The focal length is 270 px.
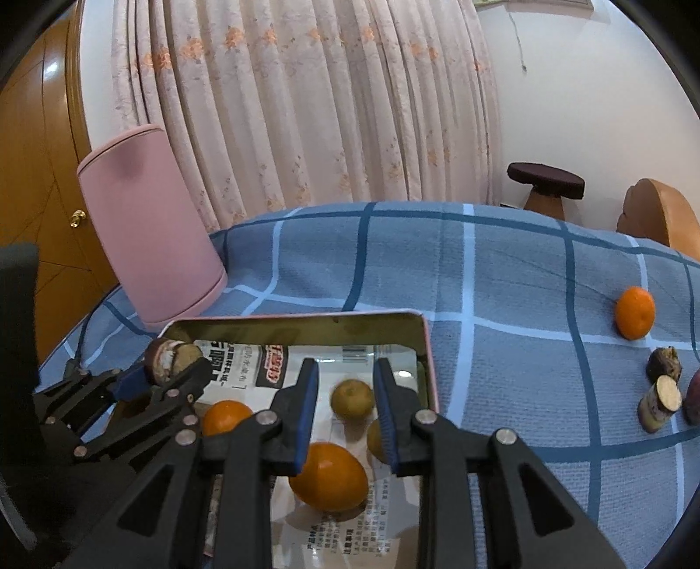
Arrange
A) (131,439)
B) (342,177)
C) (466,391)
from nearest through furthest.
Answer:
(131,439) < (466,391) < (342,177)

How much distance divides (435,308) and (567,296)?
0.132 meters

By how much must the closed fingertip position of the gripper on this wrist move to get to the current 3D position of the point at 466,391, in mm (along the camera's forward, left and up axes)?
(24, -79, -23)

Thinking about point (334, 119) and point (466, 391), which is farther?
point (334, 119)

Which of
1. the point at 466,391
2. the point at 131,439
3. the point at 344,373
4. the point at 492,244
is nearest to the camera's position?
the point at 131,439

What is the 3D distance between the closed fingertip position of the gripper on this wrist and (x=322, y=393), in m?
0.053

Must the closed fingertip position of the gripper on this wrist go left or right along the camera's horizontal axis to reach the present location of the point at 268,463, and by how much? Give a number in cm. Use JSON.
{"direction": "left", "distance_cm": 2.2}

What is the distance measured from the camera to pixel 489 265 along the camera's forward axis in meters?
0.212

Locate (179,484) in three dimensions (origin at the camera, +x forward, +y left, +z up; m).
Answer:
(0.047, 0.041, -0.047)

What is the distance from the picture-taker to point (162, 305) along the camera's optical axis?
0.257 meters

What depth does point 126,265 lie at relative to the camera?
8.81 inches

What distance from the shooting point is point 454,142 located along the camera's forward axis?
145.1 centimetres

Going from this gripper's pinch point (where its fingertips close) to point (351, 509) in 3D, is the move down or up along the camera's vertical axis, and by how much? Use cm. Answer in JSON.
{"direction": "down", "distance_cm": 7.3}

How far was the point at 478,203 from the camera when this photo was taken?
1.851 meters

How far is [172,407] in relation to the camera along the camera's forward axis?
0.100 meters

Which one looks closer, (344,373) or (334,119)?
(344,373)

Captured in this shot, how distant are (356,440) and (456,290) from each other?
152 millimetres

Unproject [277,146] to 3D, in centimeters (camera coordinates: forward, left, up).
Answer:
(88.6, 24.5, 58.5)

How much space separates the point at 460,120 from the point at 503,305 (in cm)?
188.5

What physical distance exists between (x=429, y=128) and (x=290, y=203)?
38.03 inches

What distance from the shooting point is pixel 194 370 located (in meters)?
0.139

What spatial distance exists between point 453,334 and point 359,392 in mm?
92

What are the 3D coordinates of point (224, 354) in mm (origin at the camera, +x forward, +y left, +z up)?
(206, 97, -46)

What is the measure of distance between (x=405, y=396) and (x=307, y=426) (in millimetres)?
36

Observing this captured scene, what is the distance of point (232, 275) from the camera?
1.124 feet

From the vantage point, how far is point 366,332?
17.7 centimetres

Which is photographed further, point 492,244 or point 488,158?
point 488,158
